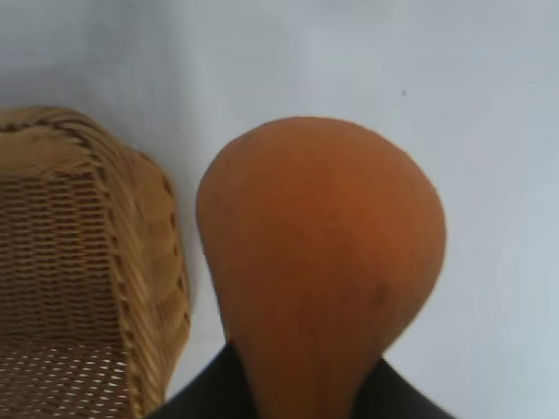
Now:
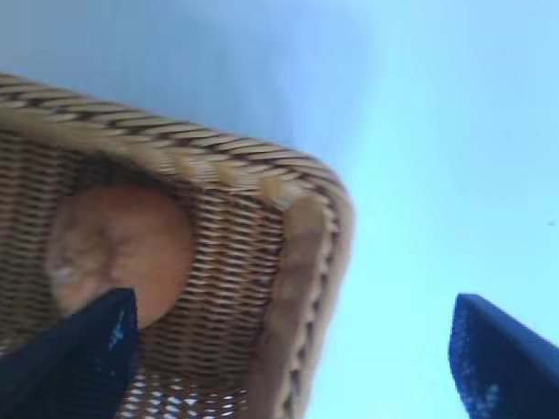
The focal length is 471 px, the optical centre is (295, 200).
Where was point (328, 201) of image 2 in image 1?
[80, 141]
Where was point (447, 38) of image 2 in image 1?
out of view
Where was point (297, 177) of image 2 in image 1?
[53, 128]
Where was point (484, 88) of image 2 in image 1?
out of view
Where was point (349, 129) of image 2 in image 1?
[179, 73]
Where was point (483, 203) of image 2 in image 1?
[324, 96]
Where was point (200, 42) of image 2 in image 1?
[39, 49]
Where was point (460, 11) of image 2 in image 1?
out of view
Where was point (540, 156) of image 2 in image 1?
[364, 25]
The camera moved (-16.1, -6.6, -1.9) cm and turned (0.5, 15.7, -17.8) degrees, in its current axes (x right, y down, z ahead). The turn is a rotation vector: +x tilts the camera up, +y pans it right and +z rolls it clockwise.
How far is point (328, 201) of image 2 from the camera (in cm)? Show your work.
In image 1: (80, 141)
Lens distortion: small
With the camera's turn undone = (80, 141) rotated by (-0.5, -15.7, 17.8) degrees = (-65, 38)
Shift in x = -65 − 328 = -393 px
Pixels from centre = -65 − 295 = -360 px
Depth = (focal length × move right − pixels from centre × move ahead) / shift = (471 × (-16.1) − (-360) × (-1.9)) / (-393) = (-7583.1 − 684) / (-393) = -8267.1 / (-393) = 21.0 cm
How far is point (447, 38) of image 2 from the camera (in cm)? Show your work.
In image 1: out of view, so can't triangulate
Depth ≈ 29.6 cm
